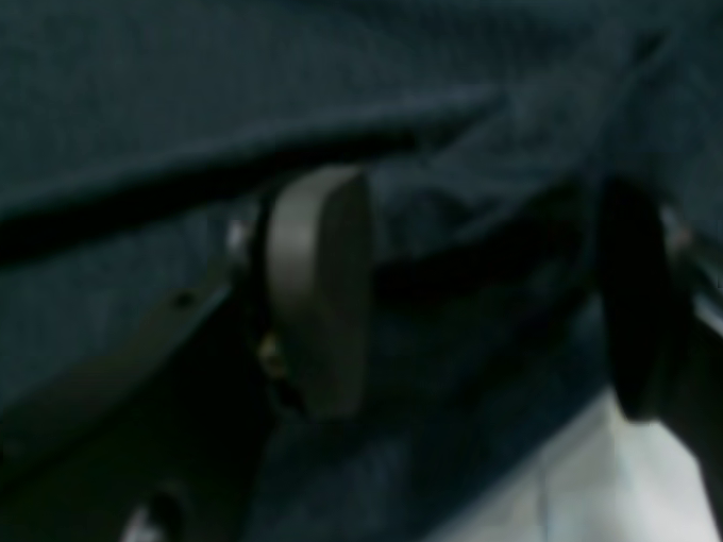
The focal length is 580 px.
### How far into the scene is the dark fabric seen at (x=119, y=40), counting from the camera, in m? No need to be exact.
0.18 m.

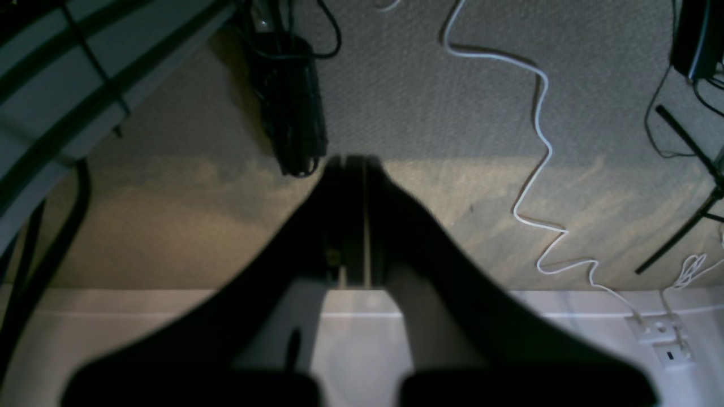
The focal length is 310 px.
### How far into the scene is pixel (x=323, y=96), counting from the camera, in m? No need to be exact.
0.64 m.

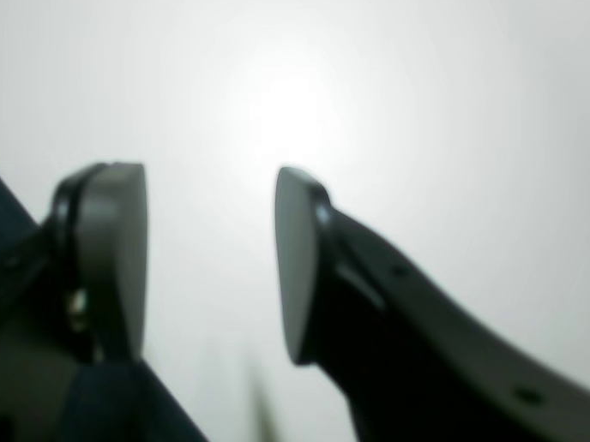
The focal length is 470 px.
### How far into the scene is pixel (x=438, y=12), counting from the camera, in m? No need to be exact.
0.22 m.

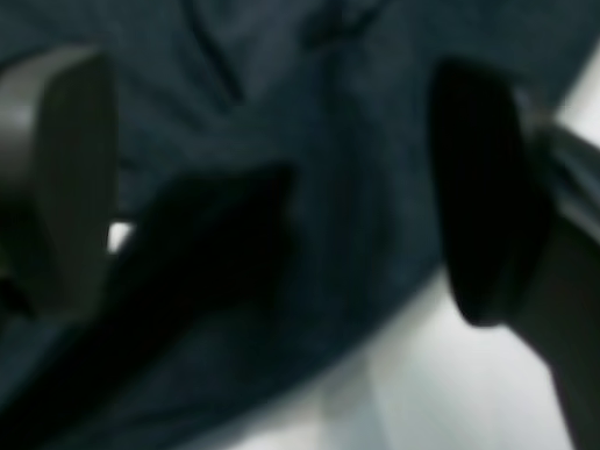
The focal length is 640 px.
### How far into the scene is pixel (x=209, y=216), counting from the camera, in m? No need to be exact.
0.16 m.

